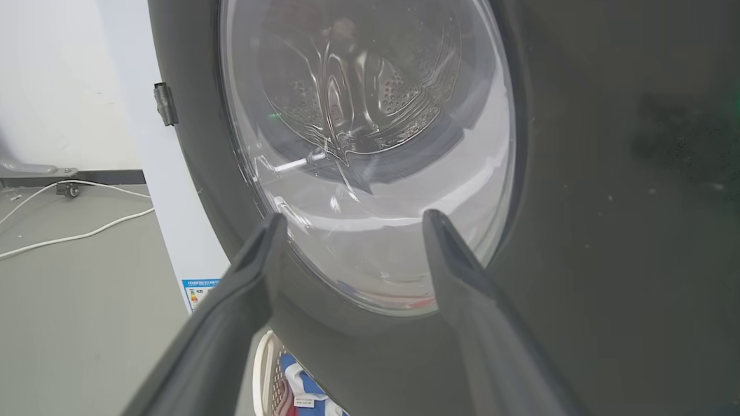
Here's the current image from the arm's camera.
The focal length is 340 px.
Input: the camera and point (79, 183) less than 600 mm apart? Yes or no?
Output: no
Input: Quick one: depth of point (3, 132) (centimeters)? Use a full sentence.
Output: From the viewpoint of this photo, point (3, 132) is 92.5 cm away.
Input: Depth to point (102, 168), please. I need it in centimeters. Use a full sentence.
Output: The camera sees point (102, 168) at a depth of 104.1 cm.
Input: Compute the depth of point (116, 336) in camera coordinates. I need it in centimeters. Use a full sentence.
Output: Along the camera's viewing axis, point (116, 336) is 63.9 cm out.
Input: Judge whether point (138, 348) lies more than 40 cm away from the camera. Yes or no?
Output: yes
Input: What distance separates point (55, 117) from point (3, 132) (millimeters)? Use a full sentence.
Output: Measured in 3D, the distance from point (55, 117) to point (3, 132) is 162 mm.
